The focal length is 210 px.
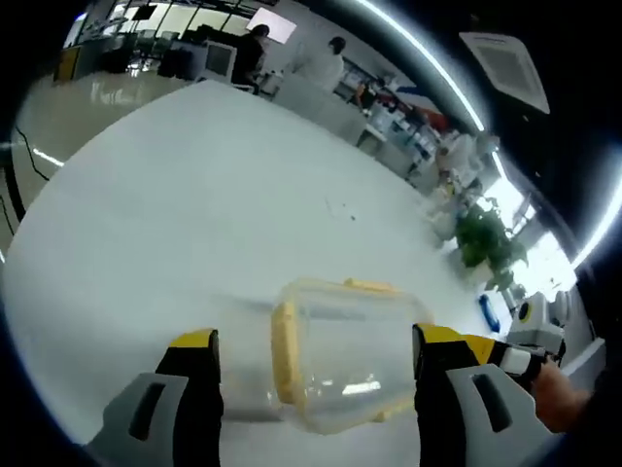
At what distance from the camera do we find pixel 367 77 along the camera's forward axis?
3.626m

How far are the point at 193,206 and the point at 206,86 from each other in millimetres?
623

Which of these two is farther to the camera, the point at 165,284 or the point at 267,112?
the point at 267,112

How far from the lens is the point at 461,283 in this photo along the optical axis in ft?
1.867

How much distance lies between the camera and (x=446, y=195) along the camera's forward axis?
0.796m

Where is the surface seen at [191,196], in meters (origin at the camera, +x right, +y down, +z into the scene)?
(-0.153, -0.046, 0.215)

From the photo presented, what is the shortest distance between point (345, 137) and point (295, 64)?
1.530 m

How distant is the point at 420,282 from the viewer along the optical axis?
0.390 metres

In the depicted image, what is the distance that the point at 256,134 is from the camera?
1.368 ft

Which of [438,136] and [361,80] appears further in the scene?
[438,136]

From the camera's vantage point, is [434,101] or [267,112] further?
[434,101]

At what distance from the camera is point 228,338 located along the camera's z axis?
14.4cm

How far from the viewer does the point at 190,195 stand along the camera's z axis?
0.214 metres

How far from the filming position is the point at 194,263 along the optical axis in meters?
0.169

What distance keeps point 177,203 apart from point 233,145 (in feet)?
0.634

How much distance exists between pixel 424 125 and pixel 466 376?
519.9 cm

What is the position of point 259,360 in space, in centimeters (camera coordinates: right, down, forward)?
(-4.9, 10.6, 14.5)

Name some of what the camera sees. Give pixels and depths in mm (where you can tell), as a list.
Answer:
- table [175, 195]: 199 mm
- container [345, 354]
